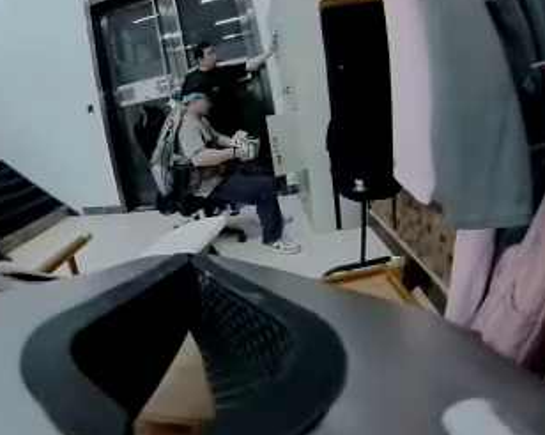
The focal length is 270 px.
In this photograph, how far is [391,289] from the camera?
52.7cm

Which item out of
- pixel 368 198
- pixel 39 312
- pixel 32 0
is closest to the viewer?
pixel 39 312

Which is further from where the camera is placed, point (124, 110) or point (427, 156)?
point (124, 110)

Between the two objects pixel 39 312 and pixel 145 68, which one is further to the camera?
pixel 145 68

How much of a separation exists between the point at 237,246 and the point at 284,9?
170.4cm

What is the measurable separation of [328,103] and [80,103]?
8.775ft

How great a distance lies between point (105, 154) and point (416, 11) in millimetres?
3168

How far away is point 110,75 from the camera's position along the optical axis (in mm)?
2371

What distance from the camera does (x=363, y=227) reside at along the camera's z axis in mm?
1382

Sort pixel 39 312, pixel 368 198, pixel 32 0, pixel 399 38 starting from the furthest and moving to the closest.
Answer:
1. pixel 32 0
2. pixel 368 198
3. pixel 399 38
4. pixel 39 312

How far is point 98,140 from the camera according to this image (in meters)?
2.531

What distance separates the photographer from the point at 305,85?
5.358 ft

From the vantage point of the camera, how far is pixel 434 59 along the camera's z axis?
291mm

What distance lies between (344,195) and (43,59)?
349.0 centimetres

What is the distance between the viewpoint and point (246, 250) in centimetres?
198.5

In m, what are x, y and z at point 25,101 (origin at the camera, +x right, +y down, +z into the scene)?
(-3.028, -1.248, 2.172)

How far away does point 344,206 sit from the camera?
78.03 inches

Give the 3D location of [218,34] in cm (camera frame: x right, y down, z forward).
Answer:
(-49.3, -190.9, 233.3)

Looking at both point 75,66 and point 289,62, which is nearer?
point 289,62

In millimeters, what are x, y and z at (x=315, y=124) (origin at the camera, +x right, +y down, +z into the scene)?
(307, -597, 1743)

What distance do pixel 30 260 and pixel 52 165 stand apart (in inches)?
54.93

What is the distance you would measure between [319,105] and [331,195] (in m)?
0.630

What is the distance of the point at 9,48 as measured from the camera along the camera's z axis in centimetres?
181.8
